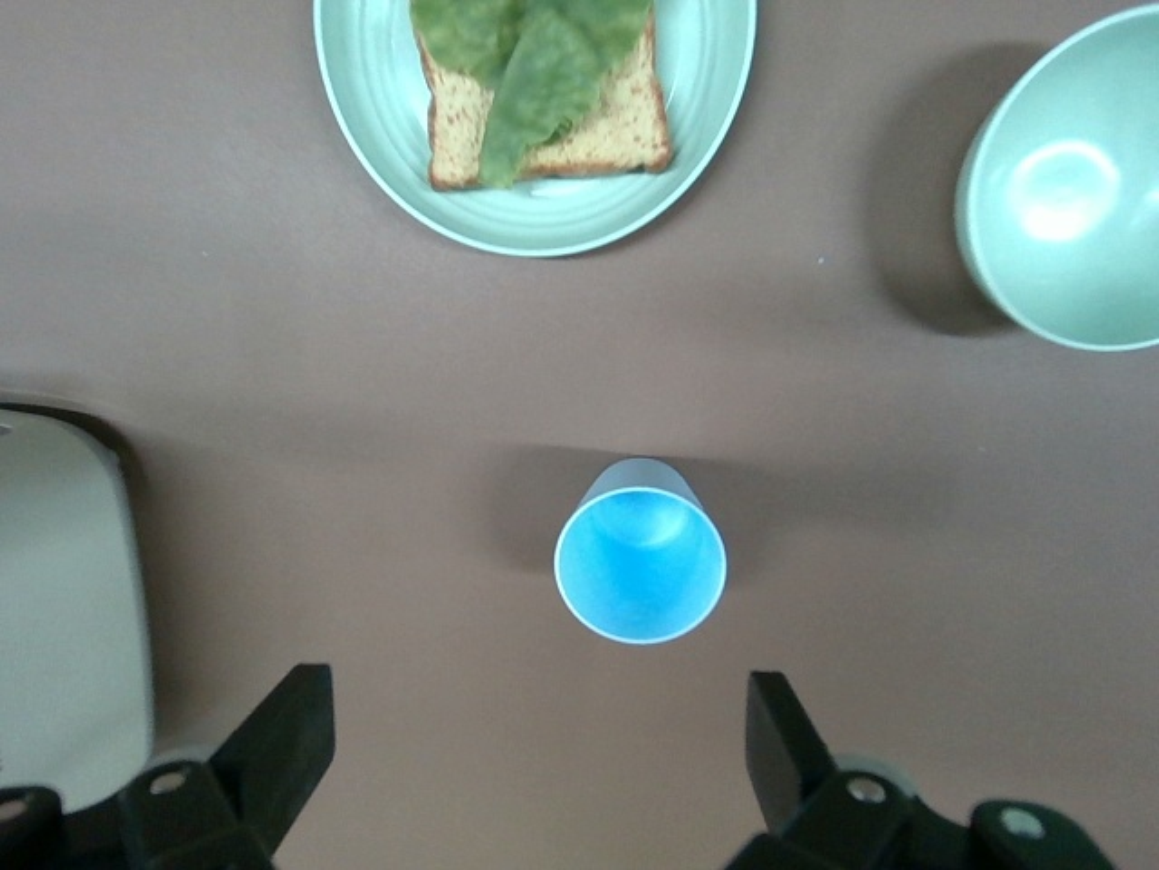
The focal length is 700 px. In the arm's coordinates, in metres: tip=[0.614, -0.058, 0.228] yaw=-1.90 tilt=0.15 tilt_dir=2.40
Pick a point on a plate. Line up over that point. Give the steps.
Plate: at (707, 37)
Where the gripper would land: (586, 484)
Error right in the image: about 0.059 m
Error up in the image: about 0.206 m
Image right, in the arm's axes = (cos(yaw), sin(yaw)) = (cos(-1.90), sin(-1.90)) = (-0.323, -0.946)
Image up, in the arm's axes = (-sin(yaw), cos(yaw)) = (0.946, -0.323)
Move = error right * image right + error up * image up = 0.059 * (-0.323, -0.946) + 0.206 * (0.946, -0.323) = (0.176, -0.122) m
New position = tip + move = (0.614, -0.058) + (0.176, -0.122) = (0.790, -0.180) m
Distance to move = sqrt(0.176^2 + (-0.122)^2) = 0.214 m
Lined up before the move (within 0.02 m)? 0.214 >= 0.02, so no
